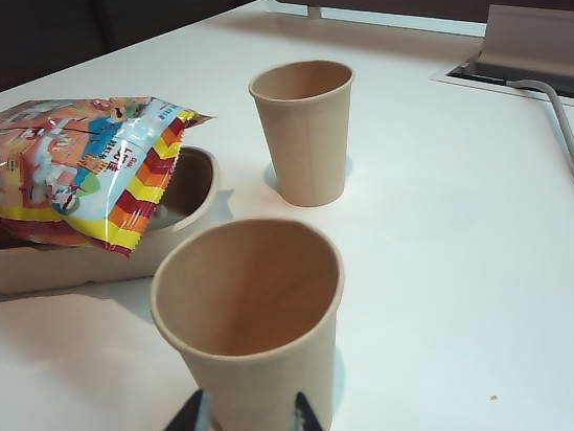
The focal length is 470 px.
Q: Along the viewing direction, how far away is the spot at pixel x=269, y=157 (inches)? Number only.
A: 17.5
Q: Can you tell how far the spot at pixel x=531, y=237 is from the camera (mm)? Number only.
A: 314
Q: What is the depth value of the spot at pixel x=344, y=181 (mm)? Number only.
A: 381
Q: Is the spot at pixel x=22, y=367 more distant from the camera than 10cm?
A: Yes.
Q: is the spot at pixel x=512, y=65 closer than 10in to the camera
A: No.
